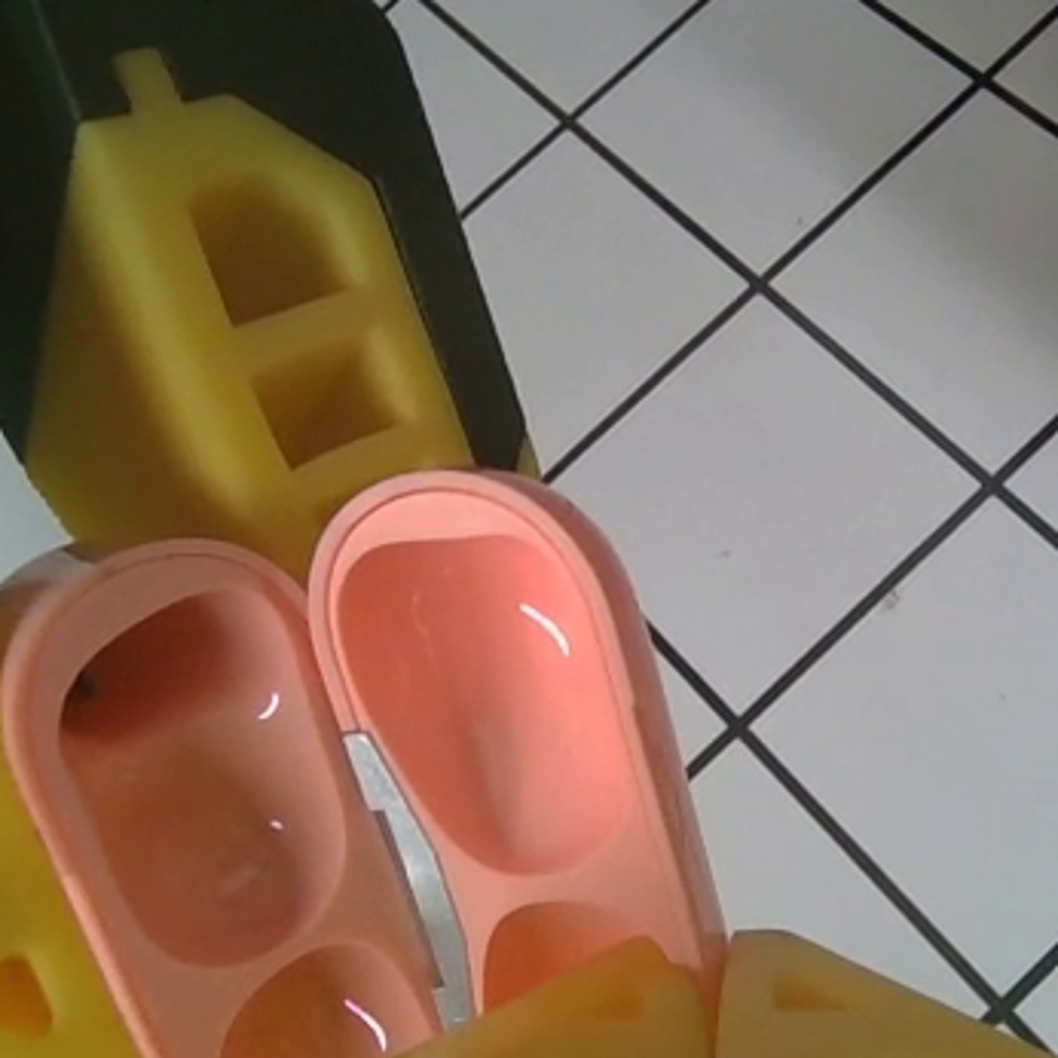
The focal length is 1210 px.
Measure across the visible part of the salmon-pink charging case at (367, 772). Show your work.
True span ≈ 3.9 cm
Opposite edges: (69, 889), (653, 662)
Span in the image = sqrt((653 - 69)^2 + (889 - 662)^2) = 627 px
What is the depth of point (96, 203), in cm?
7.9
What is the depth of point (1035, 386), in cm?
35.3
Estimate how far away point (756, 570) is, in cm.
35.3
